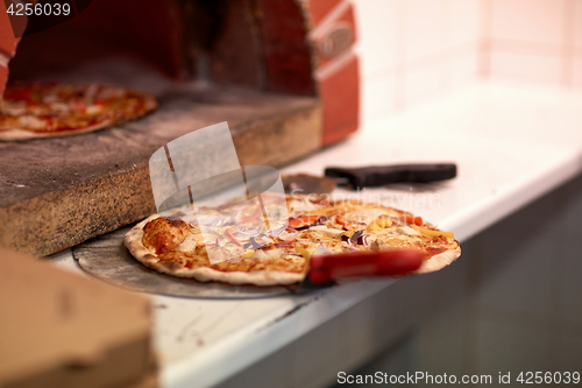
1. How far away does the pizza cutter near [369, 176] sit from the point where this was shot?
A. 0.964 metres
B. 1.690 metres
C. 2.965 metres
A
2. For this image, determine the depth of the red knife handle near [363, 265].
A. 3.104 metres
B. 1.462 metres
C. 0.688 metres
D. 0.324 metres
C
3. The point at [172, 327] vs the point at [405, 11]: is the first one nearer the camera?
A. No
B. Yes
B
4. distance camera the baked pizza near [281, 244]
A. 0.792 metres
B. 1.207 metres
A
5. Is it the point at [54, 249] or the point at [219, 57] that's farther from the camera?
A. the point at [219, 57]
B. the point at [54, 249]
A
